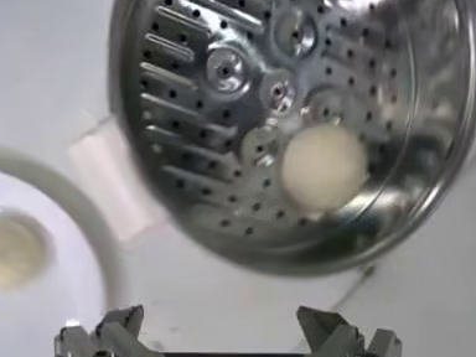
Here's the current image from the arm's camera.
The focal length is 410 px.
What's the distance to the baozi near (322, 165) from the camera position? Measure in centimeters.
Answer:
Roughly 34.6 centimeters.
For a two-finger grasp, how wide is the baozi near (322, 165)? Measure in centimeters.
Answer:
About 7.9 centimeters.
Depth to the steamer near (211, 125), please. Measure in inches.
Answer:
It's roughly 13.9 inches from the lens.
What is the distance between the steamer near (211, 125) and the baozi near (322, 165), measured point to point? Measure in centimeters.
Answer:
My estimate is 10.0 centimeters.
